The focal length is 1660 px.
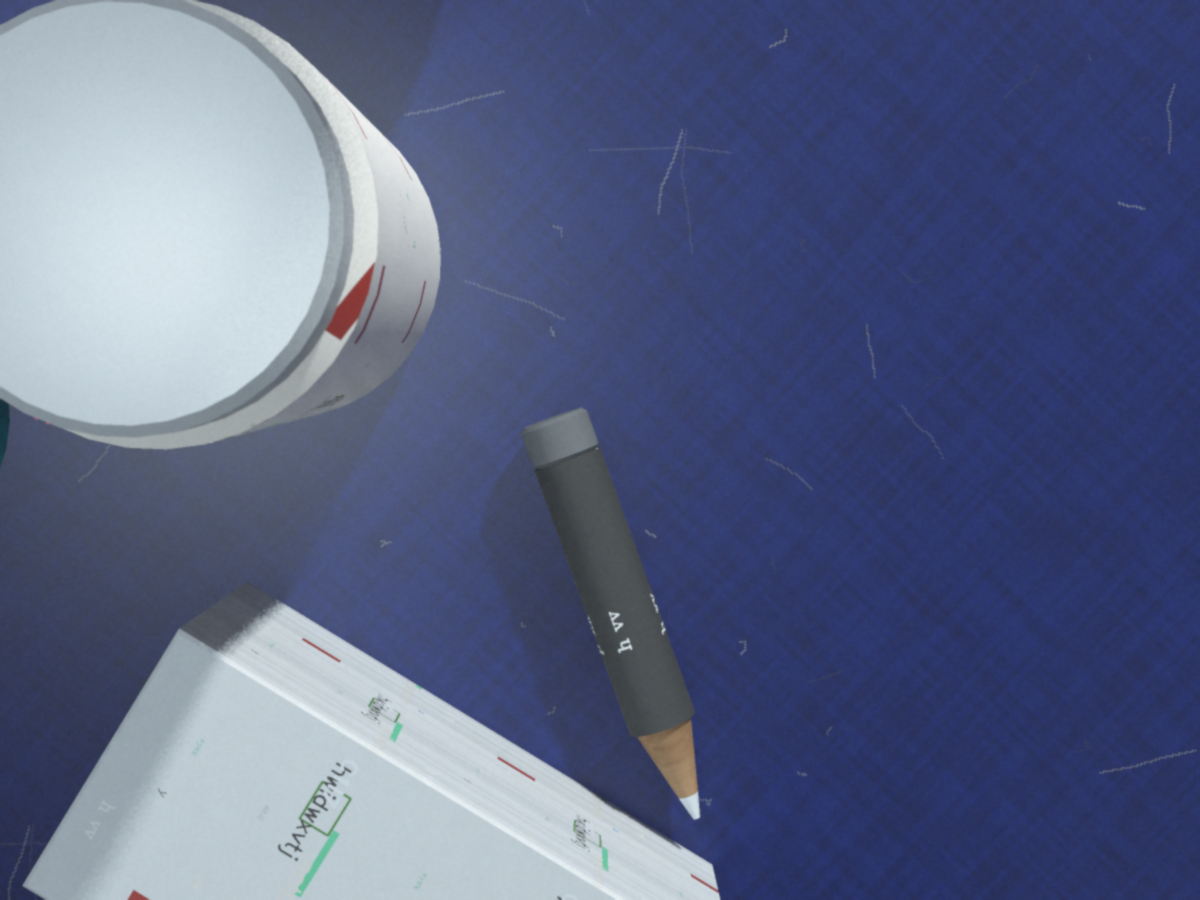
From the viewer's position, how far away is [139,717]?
0.337 m

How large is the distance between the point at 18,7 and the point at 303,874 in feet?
0.703

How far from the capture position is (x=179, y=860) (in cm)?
33.9

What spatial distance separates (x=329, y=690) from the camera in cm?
35.7

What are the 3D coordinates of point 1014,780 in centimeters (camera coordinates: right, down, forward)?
(10.2, 8.1, 40.8)

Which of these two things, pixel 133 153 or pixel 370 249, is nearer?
pixel 133 153

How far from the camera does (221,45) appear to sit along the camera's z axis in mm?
256

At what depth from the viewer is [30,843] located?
0.407 meters

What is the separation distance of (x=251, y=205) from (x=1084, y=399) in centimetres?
22.5

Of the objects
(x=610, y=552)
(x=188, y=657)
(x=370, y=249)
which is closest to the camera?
(x=370, y=249)

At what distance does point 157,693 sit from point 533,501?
0.106 metres

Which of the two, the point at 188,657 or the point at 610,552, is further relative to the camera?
the point at 610,552

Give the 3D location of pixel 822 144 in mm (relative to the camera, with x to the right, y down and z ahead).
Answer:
(53, -73, 397)

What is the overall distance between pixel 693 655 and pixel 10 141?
21.1 cm

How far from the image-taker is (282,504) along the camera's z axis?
40.2cm

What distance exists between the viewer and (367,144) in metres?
0.284

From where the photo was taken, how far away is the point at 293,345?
260 mm

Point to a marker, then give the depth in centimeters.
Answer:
[616, 594], 38.7 centimeters
